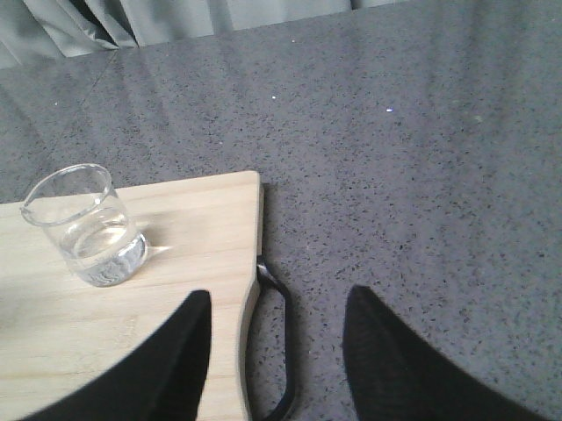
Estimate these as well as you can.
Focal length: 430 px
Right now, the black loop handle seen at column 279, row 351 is twelve centimetres from the gripper tips.
